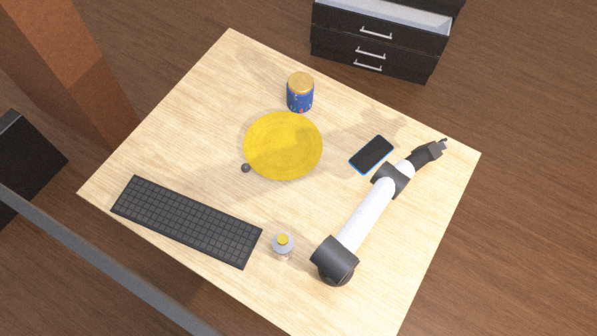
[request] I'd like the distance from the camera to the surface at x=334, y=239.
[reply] 0.92 m
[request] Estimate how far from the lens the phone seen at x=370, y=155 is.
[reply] 1.33 m
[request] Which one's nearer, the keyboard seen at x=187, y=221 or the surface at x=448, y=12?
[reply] the keyboard seen at x=187, y=221
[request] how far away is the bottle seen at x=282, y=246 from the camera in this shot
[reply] 1.09 m
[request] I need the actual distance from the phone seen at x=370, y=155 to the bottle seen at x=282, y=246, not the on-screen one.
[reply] 0.44 m
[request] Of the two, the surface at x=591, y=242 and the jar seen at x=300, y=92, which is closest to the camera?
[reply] the jar seen at x=300, y=92
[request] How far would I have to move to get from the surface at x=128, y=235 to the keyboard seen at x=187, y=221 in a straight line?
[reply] 0.99 m
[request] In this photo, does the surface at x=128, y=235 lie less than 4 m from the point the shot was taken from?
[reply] yes
